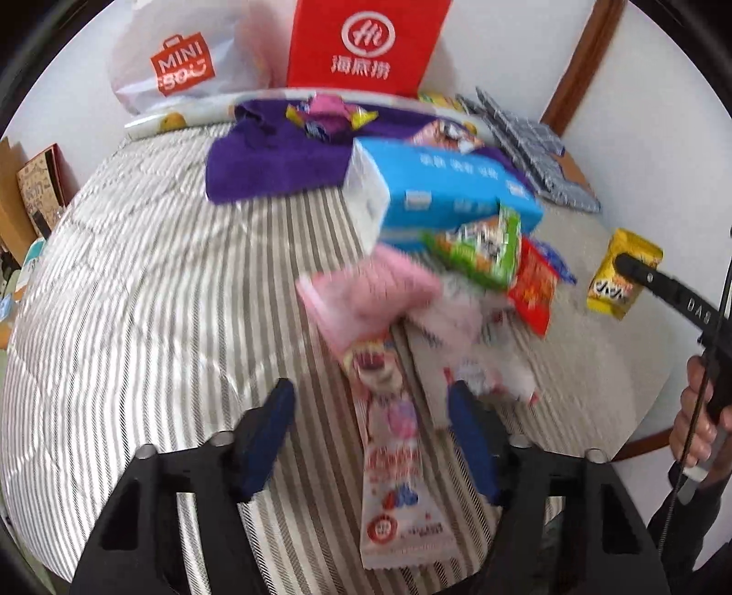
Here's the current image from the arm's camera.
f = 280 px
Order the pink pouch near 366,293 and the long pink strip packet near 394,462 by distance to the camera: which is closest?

long pink strip packet

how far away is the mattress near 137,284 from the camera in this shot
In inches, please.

5.6

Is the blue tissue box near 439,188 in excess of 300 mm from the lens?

No.

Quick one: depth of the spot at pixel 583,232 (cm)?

35.1

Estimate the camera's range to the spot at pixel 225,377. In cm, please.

12.8

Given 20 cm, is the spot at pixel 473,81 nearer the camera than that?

No.

